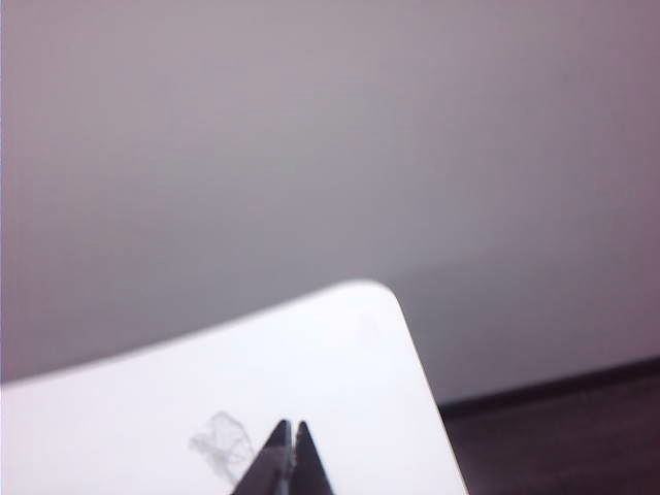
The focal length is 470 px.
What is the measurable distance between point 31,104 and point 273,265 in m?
0.429

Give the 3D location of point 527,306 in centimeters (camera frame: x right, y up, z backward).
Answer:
(38.6, -12.2, -94.9)

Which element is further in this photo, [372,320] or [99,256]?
[99,256]

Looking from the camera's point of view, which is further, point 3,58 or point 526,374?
point 526,374

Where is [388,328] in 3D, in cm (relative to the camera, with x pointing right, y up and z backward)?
(5.0, -7.9, -45.2)

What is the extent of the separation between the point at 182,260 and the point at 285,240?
18.2 cm

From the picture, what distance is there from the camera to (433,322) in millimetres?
948

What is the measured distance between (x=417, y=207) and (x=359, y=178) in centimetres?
11.5

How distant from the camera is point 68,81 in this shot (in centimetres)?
64.4

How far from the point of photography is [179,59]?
641mm

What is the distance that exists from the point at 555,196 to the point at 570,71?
206 mm

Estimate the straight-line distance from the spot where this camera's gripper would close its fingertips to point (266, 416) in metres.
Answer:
0.325

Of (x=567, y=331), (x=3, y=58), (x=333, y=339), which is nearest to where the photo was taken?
(x=333, y=339)

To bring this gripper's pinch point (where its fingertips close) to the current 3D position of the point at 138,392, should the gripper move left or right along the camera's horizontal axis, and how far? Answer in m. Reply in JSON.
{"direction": "left", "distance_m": 0.182}

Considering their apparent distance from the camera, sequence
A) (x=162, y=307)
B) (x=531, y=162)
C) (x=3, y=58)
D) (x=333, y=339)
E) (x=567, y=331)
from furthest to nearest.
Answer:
(x=567, y=331) → (x=162, y=307) → (x=531, y=162) → (x=3, y=58) → (x=333, y=339)

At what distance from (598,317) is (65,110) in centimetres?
104.2

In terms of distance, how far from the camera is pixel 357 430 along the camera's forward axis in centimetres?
36.7

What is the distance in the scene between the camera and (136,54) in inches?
24.97

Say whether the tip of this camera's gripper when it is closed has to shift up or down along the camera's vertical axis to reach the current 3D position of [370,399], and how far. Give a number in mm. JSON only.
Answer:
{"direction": "down", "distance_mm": 90}

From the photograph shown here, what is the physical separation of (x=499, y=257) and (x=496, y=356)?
0.278 m

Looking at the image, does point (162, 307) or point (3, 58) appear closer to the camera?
point (3, 58)

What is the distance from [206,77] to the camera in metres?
0.655

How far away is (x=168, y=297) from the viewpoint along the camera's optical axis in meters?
0.857

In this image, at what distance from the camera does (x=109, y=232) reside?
77.0 centimetres

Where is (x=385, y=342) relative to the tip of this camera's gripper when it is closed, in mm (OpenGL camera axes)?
(55, -53, -341)

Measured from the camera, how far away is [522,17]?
2.117 ft

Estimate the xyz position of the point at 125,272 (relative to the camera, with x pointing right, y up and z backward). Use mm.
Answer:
(-366, -46, -818)
